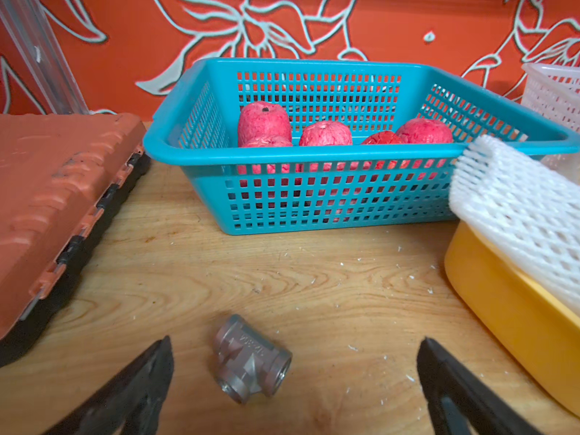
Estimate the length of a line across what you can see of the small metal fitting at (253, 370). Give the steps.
Real size ≈ 4.6 cm
Opposite edges: (215, 342), (278, 388)
Size in pixels = √((278 − 215)² + (388 − 342)²) = 78 px
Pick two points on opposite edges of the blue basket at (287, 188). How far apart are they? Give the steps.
Real size ≈ 31.9 cm
Opposite edges: (144, 145), (578, 151)
Size in pixels = √((578 − 144)² + (151 − 145)²) = 434 px
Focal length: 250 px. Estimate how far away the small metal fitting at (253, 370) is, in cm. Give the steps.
Depth = focal length × real size / size in pixels = 250 × 4.6 / 78 = 14.7 cm
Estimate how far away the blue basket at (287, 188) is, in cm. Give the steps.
Depth = focal length × real size / size in pixels = 250 × 31.9 / 434 = 18.4 cm
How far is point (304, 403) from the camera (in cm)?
15.1
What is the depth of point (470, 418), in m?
0.067
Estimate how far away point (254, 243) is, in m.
0.241
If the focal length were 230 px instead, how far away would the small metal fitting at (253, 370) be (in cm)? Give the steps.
Depth = focal length × real size / size in pixels = 230 × 4.6 / 78 = 13.6 cm
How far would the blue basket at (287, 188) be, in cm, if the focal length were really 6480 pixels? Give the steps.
Depth = focal length × real size / size in pixels = 6480 × 31.9 / 434 = 476.3 cm
